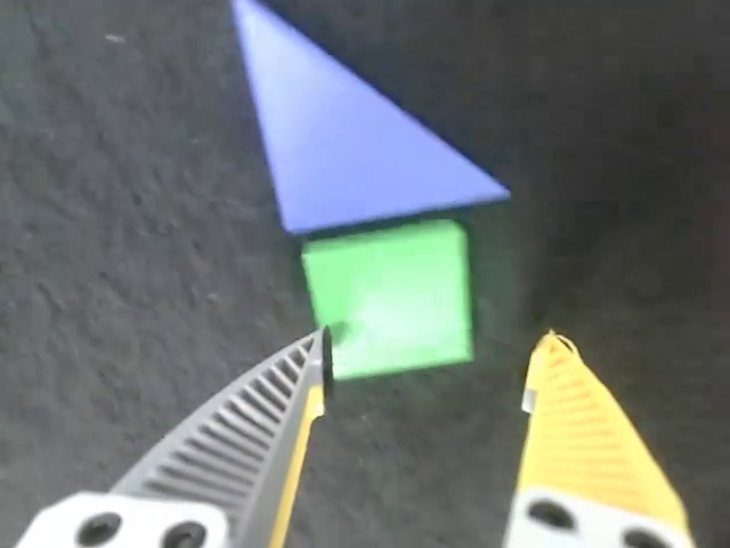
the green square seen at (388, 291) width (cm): 3.9
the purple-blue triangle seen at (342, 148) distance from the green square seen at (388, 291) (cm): 3.6
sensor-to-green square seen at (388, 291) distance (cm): 12.5
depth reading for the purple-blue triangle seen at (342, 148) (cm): 11.2
